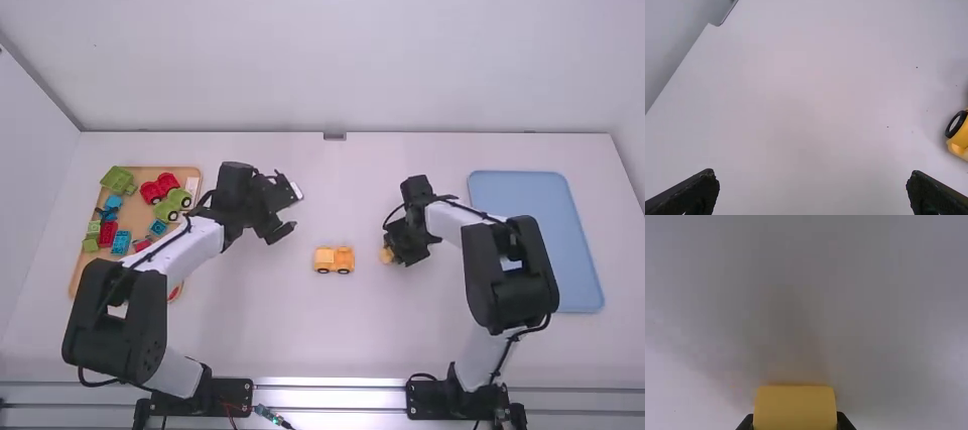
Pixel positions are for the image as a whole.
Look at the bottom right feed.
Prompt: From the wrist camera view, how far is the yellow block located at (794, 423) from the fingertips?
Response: 1.4 centimetres

